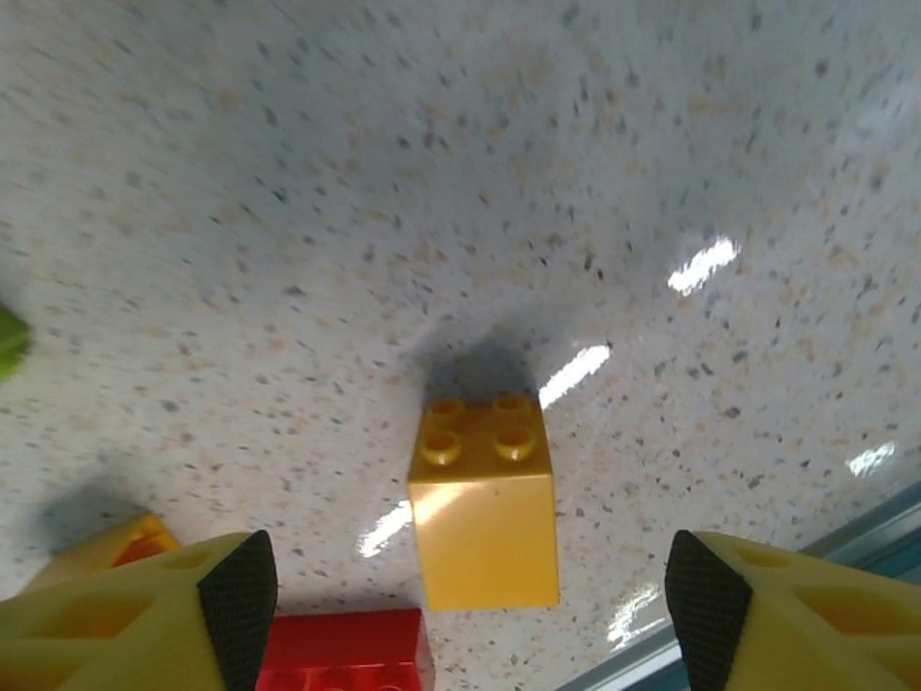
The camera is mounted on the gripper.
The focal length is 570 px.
Could you estimate the x, y, z coordinates of the green scrap relative to the camera? I'd like them in centimetres, and the axes are x right, y up, z backward. -> [-11.5, 0.3, -14.1]
